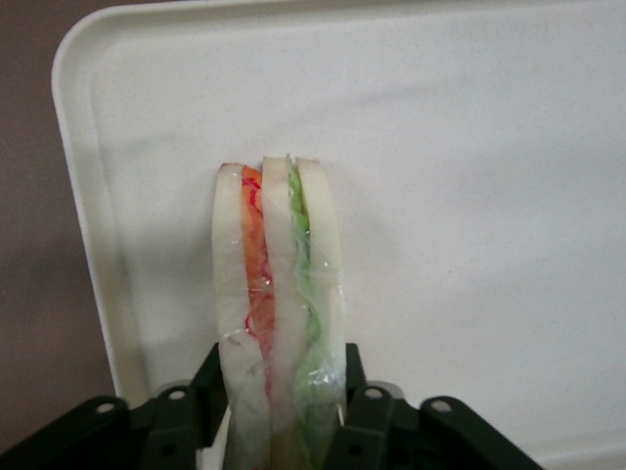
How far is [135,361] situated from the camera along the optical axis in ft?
0.626

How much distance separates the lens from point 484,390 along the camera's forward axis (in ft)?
0.694

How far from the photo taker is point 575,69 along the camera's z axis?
0.625ft

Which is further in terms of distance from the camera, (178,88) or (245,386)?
(178,88)

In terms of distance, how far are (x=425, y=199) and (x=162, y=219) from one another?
0.428ft

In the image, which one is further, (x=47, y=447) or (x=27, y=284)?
(x=27, y=284)

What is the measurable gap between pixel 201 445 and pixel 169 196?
0.112 m

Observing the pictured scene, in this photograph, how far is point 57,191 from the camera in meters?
0.179

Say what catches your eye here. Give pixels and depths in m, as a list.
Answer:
- tray (469, 196): 0.195 m
- sandwich (279, 313): 0.125 m

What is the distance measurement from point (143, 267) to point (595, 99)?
243 millimetres

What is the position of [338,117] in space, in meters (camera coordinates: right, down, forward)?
(0.011, -0.060, 0.183)

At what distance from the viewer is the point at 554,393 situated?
0.216 metres

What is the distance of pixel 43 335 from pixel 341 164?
0.171m

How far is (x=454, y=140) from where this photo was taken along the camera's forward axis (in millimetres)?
190

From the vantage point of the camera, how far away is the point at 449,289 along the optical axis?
0.660 feet

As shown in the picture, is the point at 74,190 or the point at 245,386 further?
the point at 74,190

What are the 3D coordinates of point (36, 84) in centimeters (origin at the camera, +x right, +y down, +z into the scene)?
(-12.7, -7.1, 17.2)

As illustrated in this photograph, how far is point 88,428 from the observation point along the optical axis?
0.099 metres
